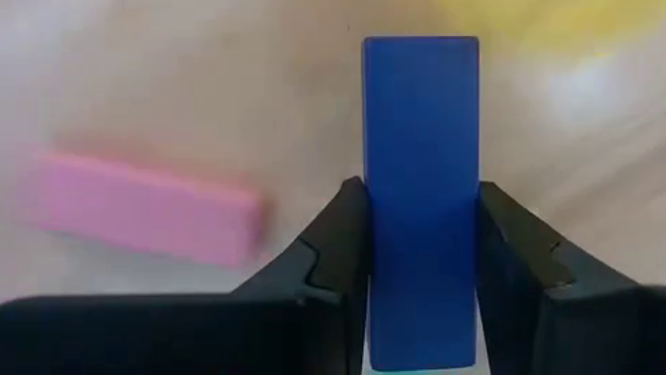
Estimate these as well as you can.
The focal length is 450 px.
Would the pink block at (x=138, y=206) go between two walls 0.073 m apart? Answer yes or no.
Yes
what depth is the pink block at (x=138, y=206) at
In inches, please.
Around 6.3 in.
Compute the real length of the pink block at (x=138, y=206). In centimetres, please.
8.8 cm or so.
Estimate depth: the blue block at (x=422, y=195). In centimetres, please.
I'd say 9.4 cm.
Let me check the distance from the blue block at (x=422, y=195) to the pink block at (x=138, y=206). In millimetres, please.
Roughly 115 mm.
